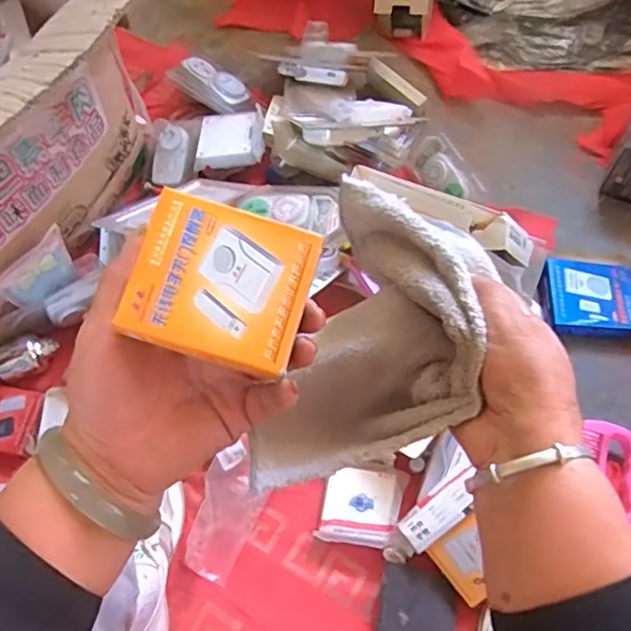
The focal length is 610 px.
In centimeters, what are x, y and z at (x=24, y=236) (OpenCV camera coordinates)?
(-38.0, -10.3, 79.7)

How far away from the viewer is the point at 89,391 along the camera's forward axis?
0.953 feet

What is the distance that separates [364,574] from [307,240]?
59.3 centimetres

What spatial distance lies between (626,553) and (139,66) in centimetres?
113.8

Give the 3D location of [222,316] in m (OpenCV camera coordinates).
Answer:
(-0.043, 0.001, 0.279)

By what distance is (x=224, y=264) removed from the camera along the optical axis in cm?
28.5

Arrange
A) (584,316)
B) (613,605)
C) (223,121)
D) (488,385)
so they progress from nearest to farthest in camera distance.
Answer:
(613,605) → (488,385) → (584,316) → (223,121)

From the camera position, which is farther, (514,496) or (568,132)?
(568,132)

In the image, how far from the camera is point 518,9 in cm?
122.0

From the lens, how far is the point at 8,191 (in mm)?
736

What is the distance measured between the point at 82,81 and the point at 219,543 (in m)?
0.60

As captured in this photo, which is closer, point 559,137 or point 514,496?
point 514,496

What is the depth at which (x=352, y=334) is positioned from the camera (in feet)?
1.24

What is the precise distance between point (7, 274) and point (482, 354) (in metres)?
0.68

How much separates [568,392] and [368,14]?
3.719 ft

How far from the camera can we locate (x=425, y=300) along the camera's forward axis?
342 mm

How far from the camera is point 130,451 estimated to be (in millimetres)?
297

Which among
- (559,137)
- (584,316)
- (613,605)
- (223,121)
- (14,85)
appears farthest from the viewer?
(559,137)

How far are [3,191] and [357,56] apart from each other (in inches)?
26.45

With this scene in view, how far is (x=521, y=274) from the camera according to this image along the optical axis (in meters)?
0.91

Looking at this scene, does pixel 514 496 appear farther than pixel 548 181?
No

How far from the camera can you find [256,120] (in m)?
0.99

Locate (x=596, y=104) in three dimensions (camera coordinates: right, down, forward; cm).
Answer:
(52.5, -39.4, 113.9)
